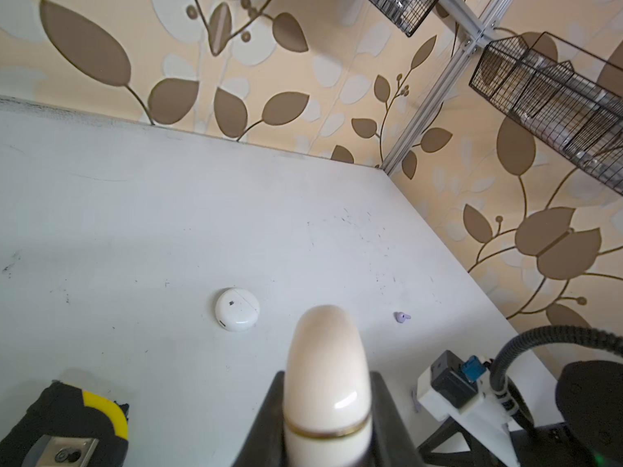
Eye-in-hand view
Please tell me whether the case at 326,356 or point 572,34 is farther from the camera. point 572,34
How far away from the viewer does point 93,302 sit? 11.0 inches
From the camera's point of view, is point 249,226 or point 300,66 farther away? point 300,66
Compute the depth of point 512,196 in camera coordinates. 25.5 inches
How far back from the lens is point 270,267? 16.0 inches
